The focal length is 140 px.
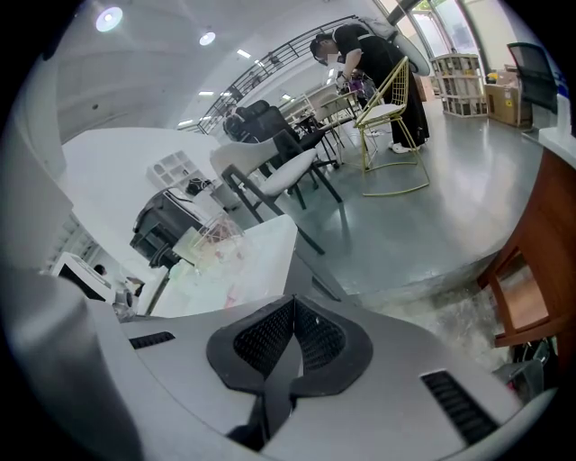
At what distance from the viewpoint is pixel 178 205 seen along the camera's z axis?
1.29m

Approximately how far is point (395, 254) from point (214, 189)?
122.10 inches

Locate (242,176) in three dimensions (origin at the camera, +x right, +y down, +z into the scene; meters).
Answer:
(-0.214, -0.227, 0.526)

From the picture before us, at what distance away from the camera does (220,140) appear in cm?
393.4

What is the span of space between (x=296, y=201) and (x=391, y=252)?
3.337 ft

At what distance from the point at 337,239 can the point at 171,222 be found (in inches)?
63.37

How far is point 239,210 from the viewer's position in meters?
2.50

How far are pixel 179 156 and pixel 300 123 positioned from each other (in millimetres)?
2807

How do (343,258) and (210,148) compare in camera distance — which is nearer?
(343,258)

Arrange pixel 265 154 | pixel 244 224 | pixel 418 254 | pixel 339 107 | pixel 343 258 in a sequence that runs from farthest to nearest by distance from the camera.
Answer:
pixel 244 224 > pixel 339 107 > pixel 265 154 > pixel 343 258 > pixel 418 254

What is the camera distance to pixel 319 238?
0.84 meters

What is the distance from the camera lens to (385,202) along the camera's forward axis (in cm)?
73.5

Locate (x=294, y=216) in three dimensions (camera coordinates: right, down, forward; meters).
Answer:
(0.007, -0.122, 1.187)

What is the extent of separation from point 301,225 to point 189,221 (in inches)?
51.55

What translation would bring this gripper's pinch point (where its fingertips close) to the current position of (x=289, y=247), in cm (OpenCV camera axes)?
(-0.1, -2.5, 11.6)

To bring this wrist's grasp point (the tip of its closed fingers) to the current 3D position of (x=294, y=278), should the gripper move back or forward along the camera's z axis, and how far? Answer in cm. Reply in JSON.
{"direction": "forward", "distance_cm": 10.5}

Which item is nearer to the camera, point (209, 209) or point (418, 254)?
point (418, 254)

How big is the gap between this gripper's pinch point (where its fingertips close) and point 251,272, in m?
0.12

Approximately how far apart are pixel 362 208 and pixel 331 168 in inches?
34.70

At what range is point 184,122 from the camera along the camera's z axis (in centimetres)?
325.2

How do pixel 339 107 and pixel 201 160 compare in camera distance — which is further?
pixel 201 160

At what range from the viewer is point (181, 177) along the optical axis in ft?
7.23

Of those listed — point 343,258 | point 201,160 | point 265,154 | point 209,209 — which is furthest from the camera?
point 201,160

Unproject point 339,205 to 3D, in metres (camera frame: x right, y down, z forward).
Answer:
(0.333, -0.180, 0.954)

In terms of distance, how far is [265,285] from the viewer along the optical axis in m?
0.17

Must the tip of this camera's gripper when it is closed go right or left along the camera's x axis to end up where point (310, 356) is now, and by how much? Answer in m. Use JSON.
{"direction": "right", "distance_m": 0.019}

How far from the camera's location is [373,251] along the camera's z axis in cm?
59.2
